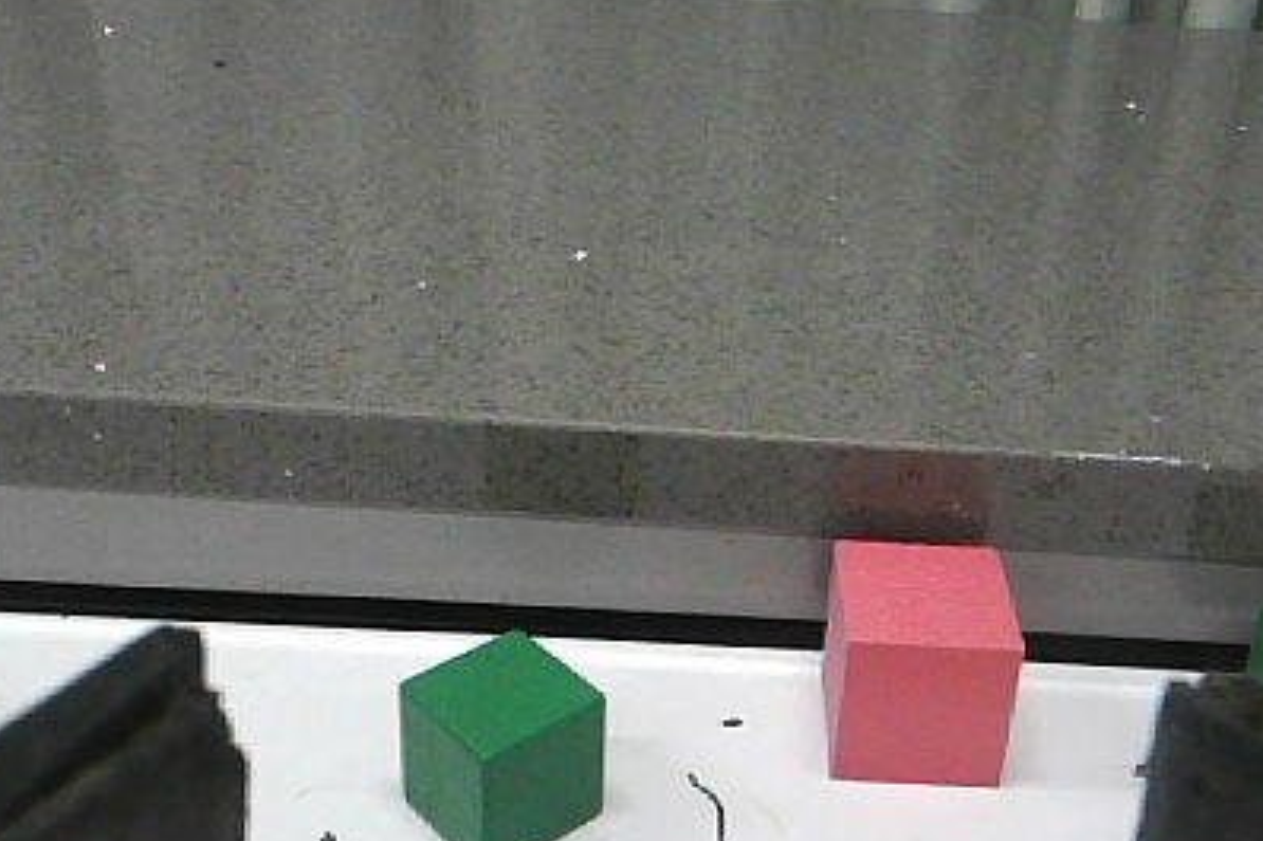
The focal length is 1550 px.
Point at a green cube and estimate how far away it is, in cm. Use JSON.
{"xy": [502, 725], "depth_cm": 48.9}
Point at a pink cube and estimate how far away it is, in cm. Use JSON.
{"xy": [925, 648], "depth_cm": 51.9}
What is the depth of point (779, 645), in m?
0.61
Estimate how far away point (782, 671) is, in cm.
60.0
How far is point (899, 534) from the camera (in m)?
0.59
